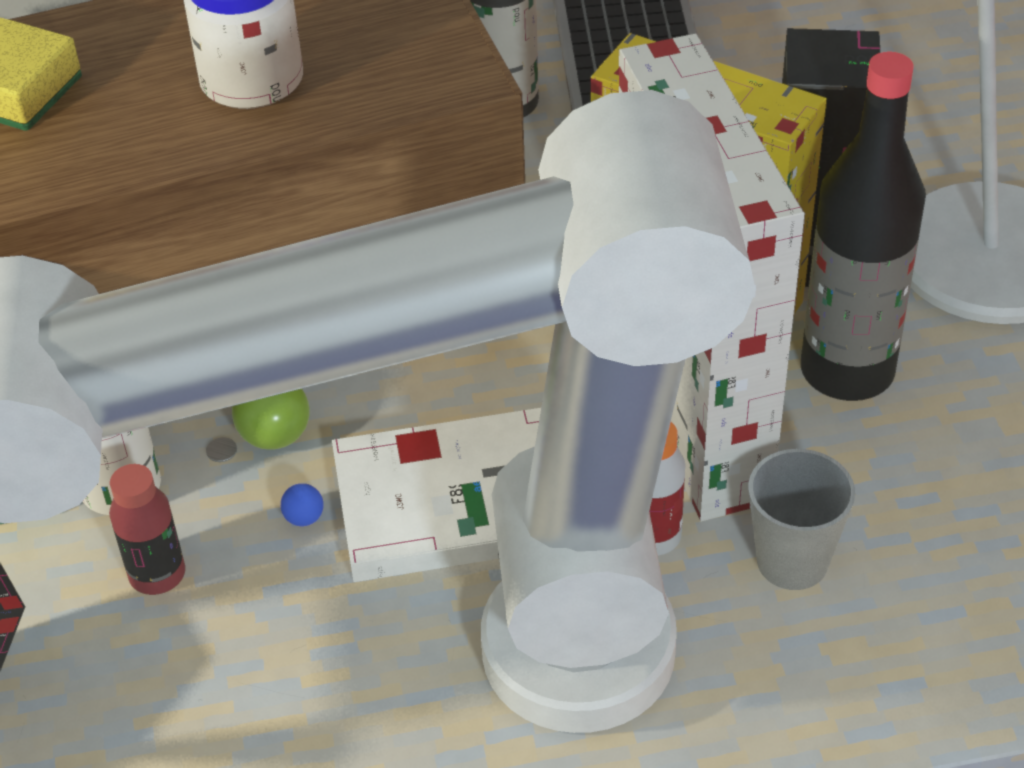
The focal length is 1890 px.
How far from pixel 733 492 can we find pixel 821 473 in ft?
0.247

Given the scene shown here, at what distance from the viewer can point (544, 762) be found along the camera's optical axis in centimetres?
128.0

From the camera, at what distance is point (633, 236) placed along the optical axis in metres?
0.972

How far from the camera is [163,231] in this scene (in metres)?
1.376

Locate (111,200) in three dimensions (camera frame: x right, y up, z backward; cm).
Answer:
(-28.4, 13.0, -134.1)

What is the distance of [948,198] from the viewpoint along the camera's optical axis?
1.624 metres

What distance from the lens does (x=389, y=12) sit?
1.478 m

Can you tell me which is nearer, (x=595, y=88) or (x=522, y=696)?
(x=522, y=696)

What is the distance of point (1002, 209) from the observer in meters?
1.612

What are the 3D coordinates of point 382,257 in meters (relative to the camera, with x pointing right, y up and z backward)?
(-0.070, 0.068, -1.023)

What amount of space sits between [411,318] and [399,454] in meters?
0.429

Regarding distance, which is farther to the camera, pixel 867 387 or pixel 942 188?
pixel 942 188

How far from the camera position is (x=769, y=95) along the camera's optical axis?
1414mm

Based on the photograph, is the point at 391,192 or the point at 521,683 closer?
the point at 521,683

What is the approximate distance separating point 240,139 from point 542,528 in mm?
391

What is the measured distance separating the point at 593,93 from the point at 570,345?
0.421 metres

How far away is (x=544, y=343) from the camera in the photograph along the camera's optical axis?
1547 mm

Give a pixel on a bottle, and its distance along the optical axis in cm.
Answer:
[145, 531], 133.3 cm
